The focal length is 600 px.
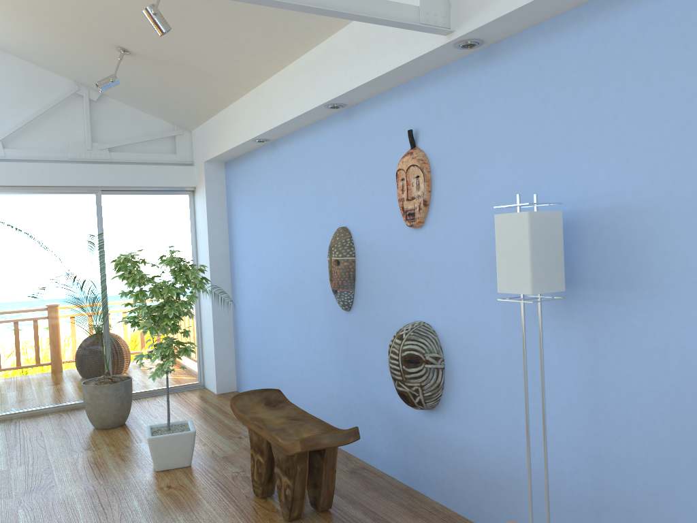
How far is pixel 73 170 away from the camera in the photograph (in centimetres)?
539

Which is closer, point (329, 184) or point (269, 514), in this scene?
point (269, 514)

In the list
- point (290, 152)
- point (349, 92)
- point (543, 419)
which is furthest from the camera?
point (290, 152)

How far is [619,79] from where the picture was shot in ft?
6.89

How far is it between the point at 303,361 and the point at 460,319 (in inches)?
73.5

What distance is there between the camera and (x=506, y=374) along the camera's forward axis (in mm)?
2659

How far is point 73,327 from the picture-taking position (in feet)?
17.9

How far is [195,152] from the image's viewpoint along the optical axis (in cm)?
591

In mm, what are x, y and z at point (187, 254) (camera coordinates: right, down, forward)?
(-1605, -71, 6019)

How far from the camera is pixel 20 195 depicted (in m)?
5.25

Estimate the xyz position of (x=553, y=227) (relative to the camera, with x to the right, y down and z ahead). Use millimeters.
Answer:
(757, -127, 2225)

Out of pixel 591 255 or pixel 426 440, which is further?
pixel 426 440

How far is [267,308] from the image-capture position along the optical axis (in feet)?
16.5

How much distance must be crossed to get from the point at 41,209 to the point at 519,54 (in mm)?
4461

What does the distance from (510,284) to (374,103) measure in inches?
63.7

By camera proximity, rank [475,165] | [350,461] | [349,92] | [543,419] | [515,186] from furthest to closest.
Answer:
[350,461], [349,92], [475,165], [515,186], [543,419]

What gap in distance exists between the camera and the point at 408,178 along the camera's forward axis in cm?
311

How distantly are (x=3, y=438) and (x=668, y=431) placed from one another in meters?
4.62

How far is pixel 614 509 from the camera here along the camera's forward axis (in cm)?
221

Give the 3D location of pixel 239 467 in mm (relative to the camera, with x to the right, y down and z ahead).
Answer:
(-685, 1290, 3783)

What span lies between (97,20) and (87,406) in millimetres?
2851

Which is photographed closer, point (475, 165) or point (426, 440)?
point (475, 165)

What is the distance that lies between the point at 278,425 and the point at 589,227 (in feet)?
6.02
